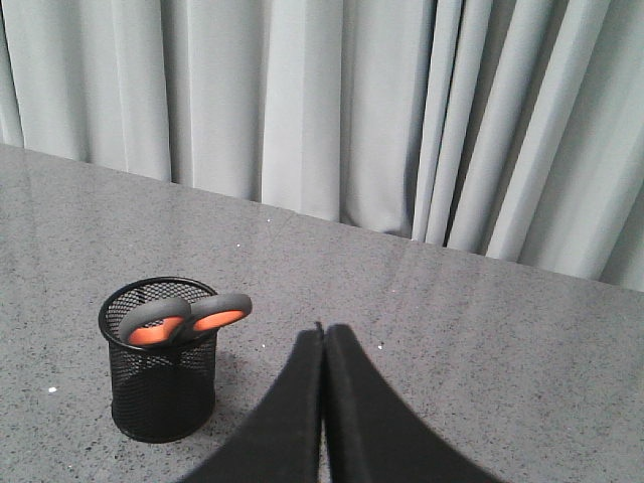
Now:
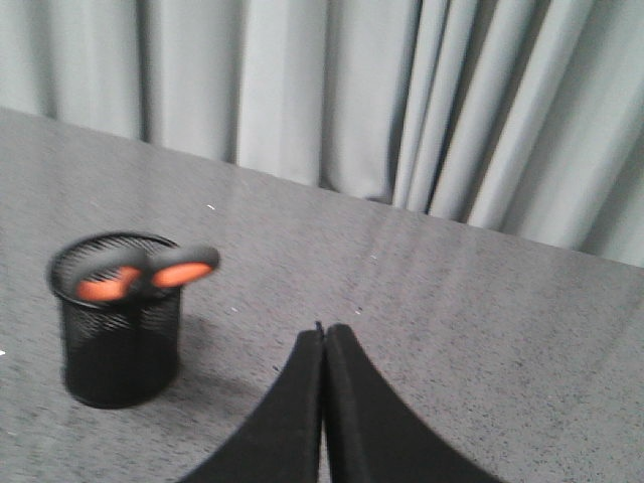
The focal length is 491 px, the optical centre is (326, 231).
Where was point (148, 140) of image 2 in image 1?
[177, 181]
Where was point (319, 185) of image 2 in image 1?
[340, 220]
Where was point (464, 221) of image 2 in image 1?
[482, 253]
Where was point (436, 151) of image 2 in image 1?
[452, 186]
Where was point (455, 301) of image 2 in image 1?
[474, 334]
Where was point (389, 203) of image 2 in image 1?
[408, 237]
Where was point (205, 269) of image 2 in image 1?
[240, 314]
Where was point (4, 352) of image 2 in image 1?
[56, 389]
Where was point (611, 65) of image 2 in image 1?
[619, 102]
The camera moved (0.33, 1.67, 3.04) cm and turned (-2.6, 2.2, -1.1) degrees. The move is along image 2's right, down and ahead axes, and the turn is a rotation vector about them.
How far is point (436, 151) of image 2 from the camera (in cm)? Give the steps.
Match in image 1: (452, 186)
Lens distortion: small
Corrected for the turn = (452, 186) rotated by (2.6, -2.2, 1.1) degrees = (434, 166)
Disparity in y = 166 − 151 = 15 px
Pixels from centre = 166 − 231 = -65 px
Depth = (focal length × move down − pixels from centre × move ahead) / disparity = (491 × 1.67 − (-65) × 3.04) / 15 = (819.97 − (-197.6)) / 15 = 1017.57 / 15 = 67.8 cm
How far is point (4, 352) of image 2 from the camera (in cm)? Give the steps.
Match in image 1: (56, 389)
Lens distortion: small
Corrected for the turn = (56, 389) rotated by (2.6, -2.2, 1.1) degrees = (32, 363)
Disparity in x = 32 − 4 = 28 px
Pixels from centre = 32 − 326 = -294 px
Depth = (focal length × move right − pixels from centre × move ahead) / disparity = (491 × 0.33 − (-294) × 3.04) / 28 = (162.03 − (-893.76)) / 28 = 1055.79 / 28 = 37.7 cm
